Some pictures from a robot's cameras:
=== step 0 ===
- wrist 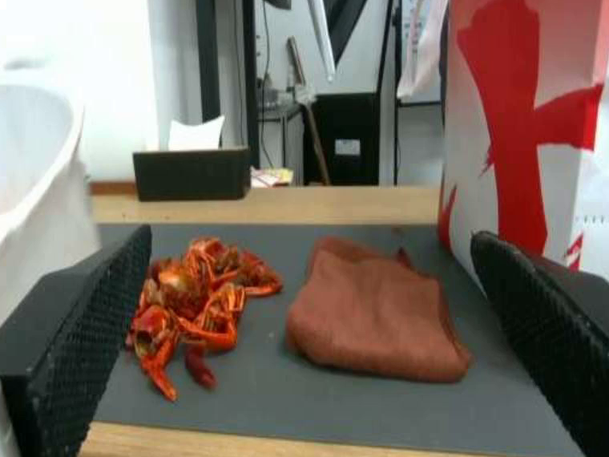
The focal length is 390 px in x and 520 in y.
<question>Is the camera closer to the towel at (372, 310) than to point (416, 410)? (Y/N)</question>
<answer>N.</answer>
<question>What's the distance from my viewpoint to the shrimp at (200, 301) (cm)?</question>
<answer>About 38.1 cm.</answer>
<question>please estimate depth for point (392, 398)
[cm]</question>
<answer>About 29.0 cm.</answer>
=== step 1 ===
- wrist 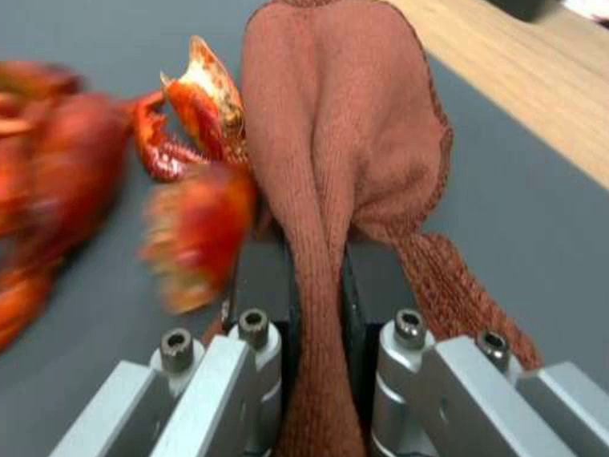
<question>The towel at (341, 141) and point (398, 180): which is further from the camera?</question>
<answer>Point (398, 180).</answer>
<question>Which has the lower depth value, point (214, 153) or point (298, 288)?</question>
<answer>Point (298, 288).</answer>
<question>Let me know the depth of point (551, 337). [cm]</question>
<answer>About 15.0 cm.</answer>
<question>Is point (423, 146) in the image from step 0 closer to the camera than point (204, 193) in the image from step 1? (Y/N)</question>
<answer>N.</answer>
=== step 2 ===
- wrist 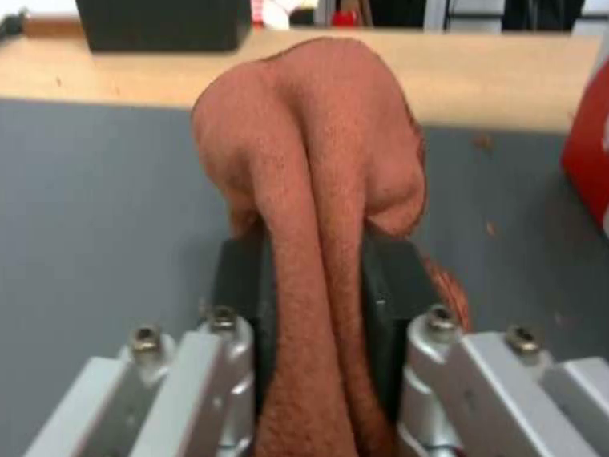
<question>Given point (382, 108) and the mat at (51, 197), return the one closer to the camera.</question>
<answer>Point (382, 108).</answer>
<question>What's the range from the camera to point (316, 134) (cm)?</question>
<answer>About 11.8 cm.</answer>
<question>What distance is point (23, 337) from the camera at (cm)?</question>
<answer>About 21.5 cm.</answer>
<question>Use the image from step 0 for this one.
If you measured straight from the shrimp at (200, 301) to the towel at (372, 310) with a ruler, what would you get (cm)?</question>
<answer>About 16.5 cm.</answer>
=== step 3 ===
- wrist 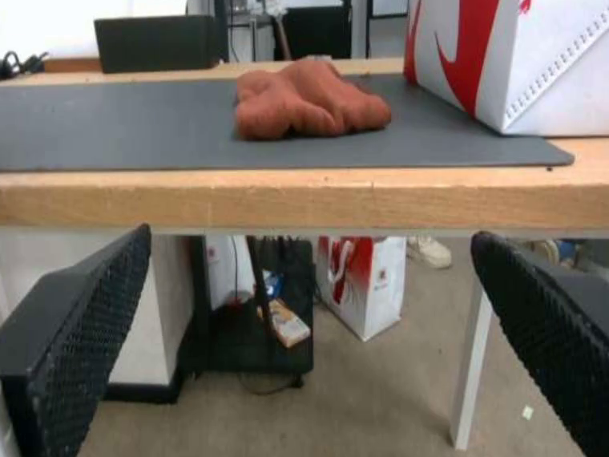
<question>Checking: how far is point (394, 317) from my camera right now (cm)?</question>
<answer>About 150.2 cm.</answer>
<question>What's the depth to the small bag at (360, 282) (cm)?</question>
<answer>About 139.9 cm.</answer>
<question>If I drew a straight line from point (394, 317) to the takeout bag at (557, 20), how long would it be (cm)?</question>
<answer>About 127.7 cm.</answer>
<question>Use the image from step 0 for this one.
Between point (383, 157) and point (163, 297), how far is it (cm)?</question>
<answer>About 261.6 cm.</answer>
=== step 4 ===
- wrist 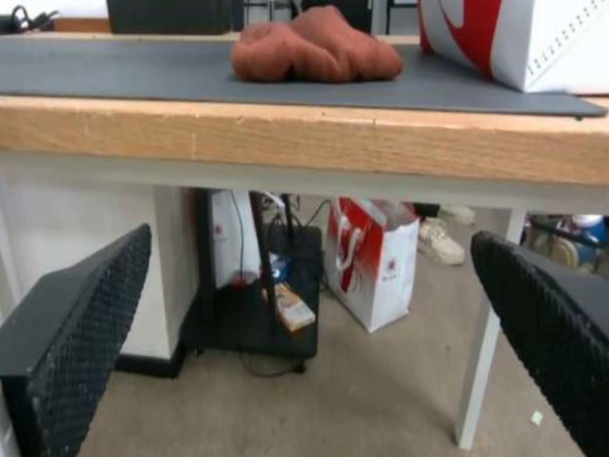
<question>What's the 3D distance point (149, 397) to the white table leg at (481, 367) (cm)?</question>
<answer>About 90.5 cm.</answer>
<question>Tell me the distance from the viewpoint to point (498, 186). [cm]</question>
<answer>About 22.5 cm.</answer>
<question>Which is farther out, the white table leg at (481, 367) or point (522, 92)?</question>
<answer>The white table leg at (481, 367).</answer>
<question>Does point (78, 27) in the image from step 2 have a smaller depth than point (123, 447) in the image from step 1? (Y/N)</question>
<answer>N.</answer>
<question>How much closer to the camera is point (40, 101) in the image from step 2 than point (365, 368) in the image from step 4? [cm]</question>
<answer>81.2 cm.</answer>
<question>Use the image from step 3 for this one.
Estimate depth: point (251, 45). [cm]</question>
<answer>About 199.9 cm.</answer>
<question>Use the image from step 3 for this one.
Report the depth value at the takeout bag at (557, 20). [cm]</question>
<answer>About 28.8 cm.</answer>
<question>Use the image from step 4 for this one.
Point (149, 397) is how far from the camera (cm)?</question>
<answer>About 112.8 cm.</answer>
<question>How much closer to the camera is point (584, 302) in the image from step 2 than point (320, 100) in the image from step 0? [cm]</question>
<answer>261.2 cm.</answer>
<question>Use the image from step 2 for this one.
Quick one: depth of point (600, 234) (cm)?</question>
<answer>About 27.7 cm.</answer>
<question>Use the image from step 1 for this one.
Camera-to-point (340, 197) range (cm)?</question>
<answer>About 11.7 cm.</answer>
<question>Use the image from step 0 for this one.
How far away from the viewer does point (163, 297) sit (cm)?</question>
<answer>About 37.2 cm.</answer>
